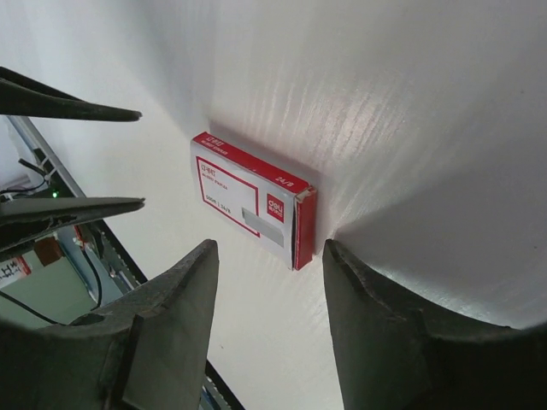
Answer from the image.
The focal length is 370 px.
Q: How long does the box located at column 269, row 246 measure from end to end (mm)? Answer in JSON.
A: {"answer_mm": 73}
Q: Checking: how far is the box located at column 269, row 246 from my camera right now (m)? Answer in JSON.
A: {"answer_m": 0.162}
